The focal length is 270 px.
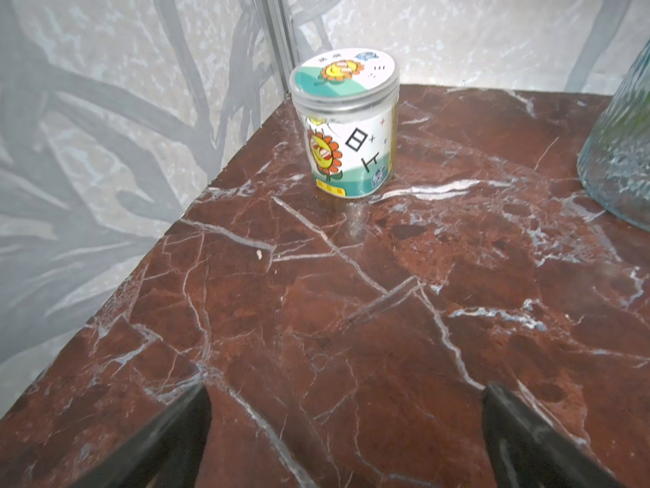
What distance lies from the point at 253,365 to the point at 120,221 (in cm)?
20.3

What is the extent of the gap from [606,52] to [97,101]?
20.32 inches

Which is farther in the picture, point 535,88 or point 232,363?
point 535,88

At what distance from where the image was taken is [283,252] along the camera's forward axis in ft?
0.734

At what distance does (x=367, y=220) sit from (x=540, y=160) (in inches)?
6.77

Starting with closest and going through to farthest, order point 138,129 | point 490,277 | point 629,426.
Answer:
point 629,426, point 490,277, point 138,129

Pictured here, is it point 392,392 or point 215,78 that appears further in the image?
point 215,78

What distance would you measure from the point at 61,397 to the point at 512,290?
0.973 ft

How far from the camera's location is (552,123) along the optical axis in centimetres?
26.5

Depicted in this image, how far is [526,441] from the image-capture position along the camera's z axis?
6.8 centimetres

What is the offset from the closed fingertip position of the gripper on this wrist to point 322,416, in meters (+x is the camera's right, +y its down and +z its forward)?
(-0.008, 0.039, 0.056)

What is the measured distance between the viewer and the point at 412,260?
0.199 meters

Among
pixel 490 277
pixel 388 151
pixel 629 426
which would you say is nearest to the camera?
pixel 629 426

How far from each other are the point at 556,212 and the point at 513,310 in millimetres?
96

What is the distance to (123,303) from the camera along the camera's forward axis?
220 millimetres

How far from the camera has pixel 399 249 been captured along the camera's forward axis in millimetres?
207

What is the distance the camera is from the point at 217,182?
29.1 centimetres

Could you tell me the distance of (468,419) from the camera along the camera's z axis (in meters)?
0.138

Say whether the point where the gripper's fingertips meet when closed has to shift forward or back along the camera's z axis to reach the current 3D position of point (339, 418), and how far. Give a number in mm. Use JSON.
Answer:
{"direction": "forward", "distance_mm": 55}

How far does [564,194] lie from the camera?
211 mm

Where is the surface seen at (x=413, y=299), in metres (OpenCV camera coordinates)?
(0.061, 0.036, 0.181)

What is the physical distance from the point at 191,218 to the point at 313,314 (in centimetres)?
15.4

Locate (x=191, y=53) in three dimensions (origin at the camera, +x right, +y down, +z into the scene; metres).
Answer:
(-0.144, -0.194, 0.309)

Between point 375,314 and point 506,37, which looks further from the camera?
point 506,37

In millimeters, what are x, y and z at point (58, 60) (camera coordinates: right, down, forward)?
(-197, -128, 218)

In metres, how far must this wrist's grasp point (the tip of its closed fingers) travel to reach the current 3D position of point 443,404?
0.081

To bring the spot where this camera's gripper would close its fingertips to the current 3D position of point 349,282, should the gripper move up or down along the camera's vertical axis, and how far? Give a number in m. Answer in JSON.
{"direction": "up", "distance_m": 0.024}
